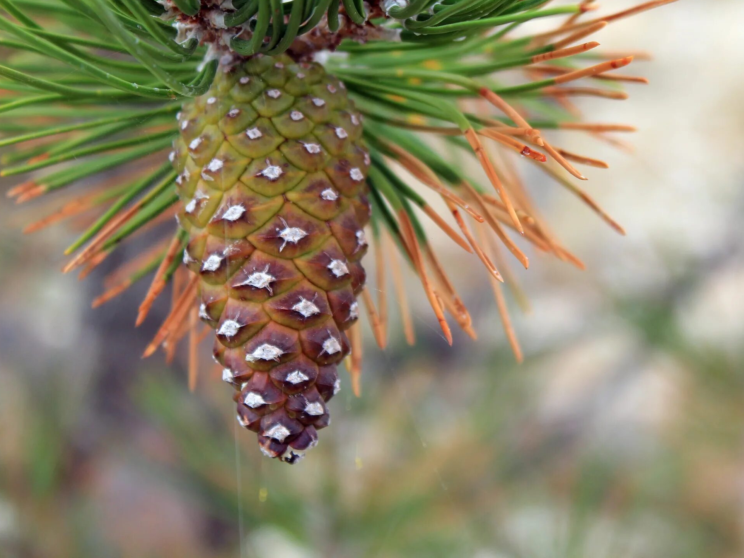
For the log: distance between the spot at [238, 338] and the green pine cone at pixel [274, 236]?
~0.020 metres

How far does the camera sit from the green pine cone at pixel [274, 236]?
~0.214 metres

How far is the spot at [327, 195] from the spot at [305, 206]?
~0.005 metres

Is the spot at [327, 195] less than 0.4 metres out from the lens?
Yes

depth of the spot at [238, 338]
~0.213 metres

